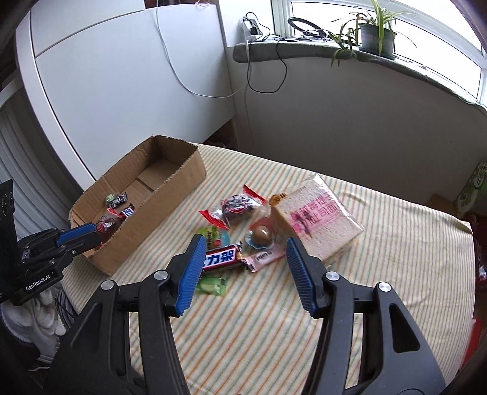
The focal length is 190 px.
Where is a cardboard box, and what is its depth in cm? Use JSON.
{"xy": [163, 169], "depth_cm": 37.5}
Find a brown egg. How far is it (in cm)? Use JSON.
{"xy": [261, 235], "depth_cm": 23.5}
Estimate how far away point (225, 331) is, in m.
0.168
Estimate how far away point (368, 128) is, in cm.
51.4
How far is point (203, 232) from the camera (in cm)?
23.6
